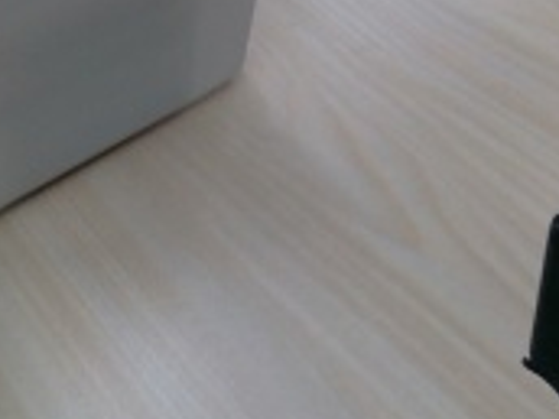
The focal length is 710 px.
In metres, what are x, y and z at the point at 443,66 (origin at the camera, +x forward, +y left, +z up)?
(0.293, -0.065, 0.057)

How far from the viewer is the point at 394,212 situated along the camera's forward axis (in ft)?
0.813

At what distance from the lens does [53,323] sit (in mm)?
207

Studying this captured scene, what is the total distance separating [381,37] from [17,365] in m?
0.194

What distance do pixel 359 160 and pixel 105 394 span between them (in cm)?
12.1

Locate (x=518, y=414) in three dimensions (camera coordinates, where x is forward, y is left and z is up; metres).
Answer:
(0.212, -0.068, -0.059)

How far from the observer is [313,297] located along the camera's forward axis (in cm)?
22.5

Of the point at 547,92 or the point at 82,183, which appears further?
the point at 547,92

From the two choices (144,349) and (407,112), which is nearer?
(144,349)

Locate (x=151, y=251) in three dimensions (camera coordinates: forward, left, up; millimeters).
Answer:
(225, 42, -14)

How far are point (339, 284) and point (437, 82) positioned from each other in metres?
0.103

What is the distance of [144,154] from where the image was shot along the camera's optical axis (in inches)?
9.75

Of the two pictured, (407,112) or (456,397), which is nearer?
(456,397)

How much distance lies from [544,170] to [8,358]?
19.5 cm

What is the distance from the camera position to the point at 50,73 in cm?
19.2

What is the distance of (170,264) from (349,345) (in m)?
0.061

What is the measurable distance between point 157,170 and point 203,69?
0.039m

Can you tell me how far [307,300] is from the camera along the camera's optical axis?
0.224m

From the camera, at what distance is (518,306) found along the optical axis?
0.233 metres

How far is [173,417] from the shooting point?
196mm

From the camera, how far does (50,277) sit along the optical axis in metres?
0.215
